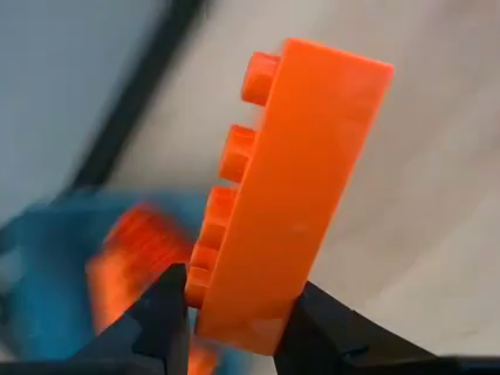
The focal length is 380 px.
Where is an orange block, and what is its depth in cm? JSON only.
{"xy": [317, 87], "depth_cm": 6.9}
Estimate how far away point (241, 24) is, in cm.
23.1
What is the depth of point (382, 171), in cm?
22.9
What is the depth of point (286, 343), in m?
0.09
